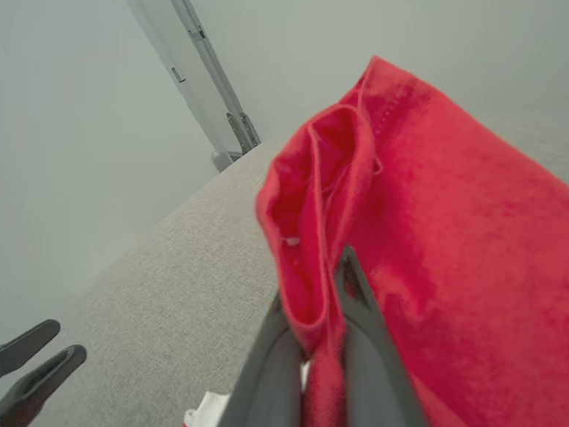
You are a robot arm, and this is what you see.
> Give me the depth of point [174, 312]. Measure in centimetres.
30.4 centimetres
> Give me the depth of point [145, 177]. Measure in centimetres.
86.8 centimetres
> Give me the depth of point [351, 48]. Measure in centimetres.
78.3 centimetres
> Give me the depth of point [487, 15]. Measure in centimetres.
55.8 centimetres
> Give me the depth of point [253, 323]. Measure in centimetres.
25.2 centimetres
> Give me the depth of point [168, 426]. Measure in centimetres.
22.4 centimetres
